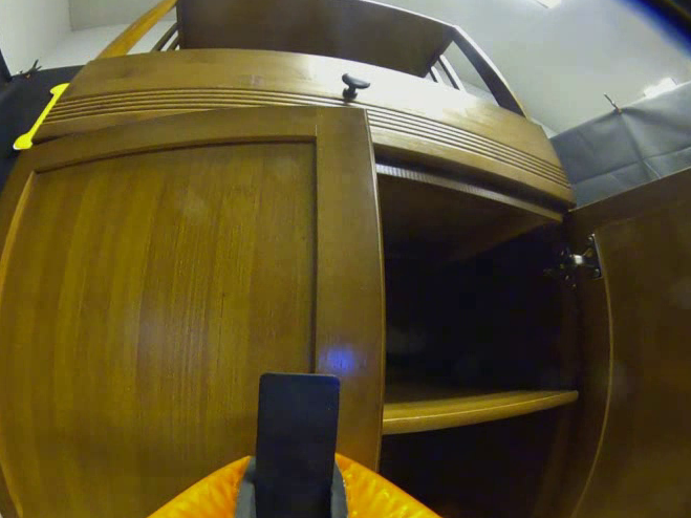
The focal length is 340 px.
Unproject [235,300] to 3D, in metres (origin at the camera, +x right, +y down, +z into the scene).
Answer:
(-0.058, 0.024, 0.168)

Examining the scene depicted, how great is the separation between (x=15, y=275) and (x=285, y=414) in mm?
210

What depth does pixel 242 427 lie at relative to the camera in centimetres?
14.3

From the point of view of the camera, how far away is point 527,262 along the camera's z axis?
402 millimetres

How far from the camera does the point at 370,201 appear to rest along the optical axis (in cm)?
19.7

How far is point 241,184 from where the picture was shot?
0.195 meters

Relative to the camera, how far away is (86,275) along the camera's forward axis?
0.154 meters

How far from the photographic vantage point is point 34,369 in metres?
0.127

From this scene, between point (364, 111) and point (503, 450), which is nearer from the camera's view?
point (364, 111)

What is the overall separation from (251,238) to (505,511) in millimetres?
498

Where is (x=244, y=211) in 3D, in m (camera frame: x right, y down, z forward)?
(-0.057, -0.033, 0.188)

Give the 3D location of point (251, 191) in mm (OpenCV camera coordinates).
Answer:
(-55, -48, 193)

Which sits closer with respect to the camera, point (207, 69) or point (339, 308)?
point (339, 308)

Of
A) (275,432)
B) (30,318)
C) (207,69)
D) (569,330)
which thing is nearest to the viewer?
(275,432)

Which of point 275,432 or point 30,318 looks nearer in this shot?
point 275,432

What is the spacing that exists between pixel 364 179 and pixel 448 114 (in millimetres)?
187

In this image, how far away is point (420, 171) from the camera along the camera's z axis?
284 mm

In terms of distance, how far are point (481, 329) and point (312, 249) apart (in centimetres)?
39.8

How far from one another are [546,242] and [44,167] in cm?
51.6

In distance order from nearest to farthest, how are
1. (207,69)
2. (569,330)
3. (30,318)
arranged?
(30,318) < (207,69) < (569,330)

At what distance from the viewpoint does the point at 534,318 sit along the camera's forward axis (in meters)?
0.381

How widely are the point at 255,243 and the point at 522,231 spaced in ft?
1.114

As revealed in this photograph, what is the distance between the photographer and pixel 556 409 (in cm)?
30.0
